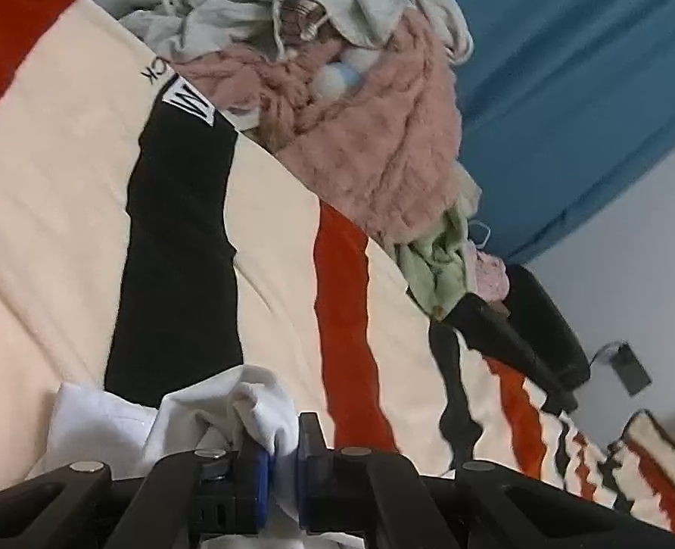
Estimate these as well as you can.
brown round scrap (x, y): Not in the image.
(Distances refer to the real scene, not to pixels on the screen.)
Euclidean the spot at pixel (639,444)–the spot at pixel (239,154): 1.3 metres.
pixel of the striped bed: (35,188)
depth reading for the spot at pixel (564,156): 2.0 metres.
